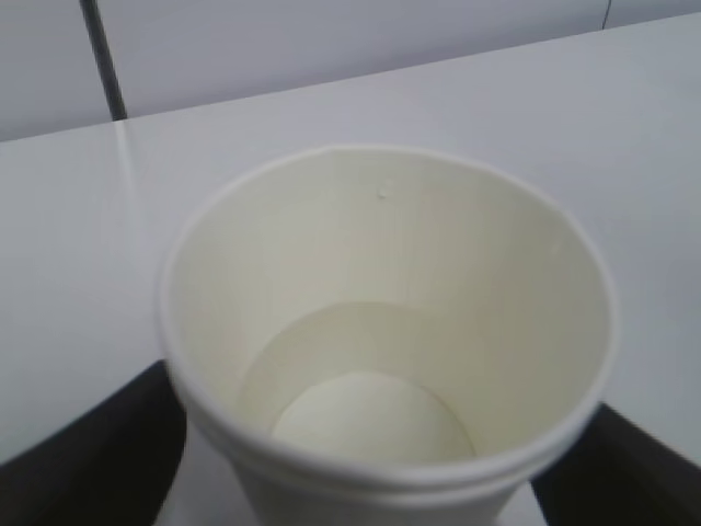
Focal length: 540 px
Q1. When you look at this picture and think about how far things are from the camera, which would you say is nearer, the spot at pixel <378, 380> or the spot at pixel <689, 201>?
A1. the spot at pixel <378, 380>

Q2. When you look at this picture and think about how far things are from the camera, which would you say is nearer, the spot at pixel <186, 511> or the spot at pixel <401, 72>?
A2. the spot at pixel <186, 511>

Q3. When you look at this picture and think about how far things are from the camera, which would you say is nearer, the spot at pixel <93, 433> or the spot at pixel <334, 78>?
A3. the spot at pixel <93, 433>

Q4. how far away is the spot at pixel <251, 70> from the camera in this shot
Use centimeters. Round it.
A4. 33 cm

